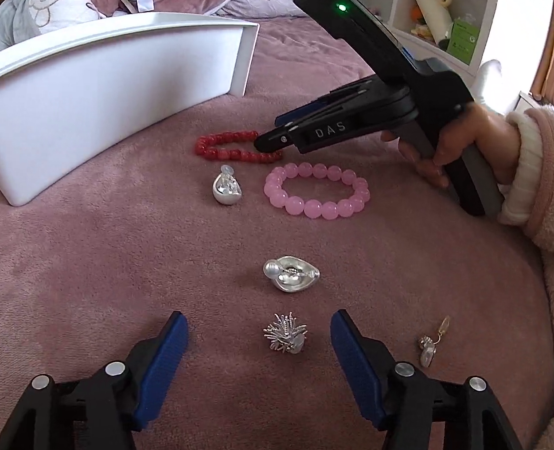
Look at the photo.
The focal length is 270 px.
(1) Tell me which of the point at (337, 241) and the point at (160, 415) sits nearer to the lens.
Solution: The point at (160, 415).
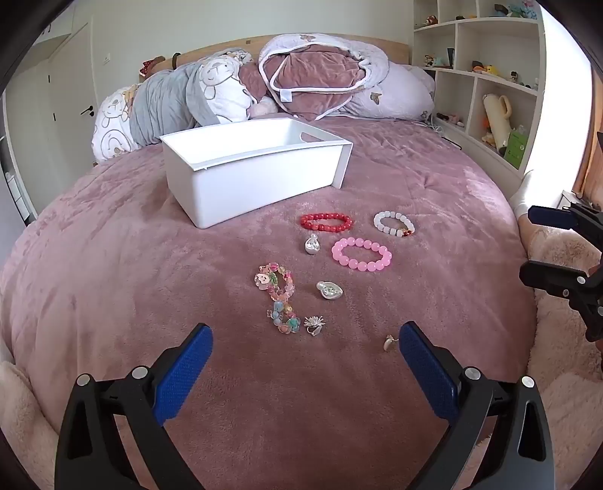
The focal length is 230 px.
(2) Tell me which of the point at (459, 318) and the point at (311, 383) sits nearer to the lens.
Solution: The point at (311, 383).
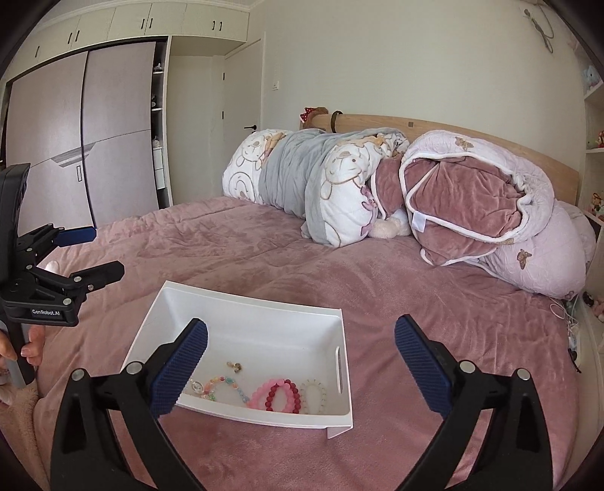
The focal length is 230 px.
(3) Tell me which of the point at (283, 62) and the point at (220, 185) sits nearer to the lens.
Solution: The point at (283, 62).
